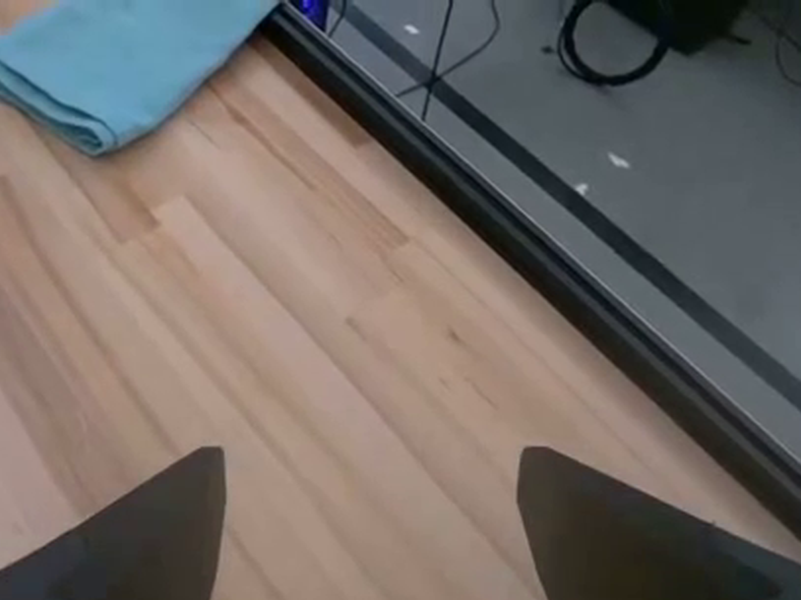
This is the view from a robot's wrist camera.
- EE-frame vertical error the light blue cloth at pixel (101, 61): up 9.1 cm
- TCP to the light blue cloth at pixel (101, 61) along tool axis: 35.3 cm
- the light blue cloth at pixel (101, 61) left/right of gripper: left
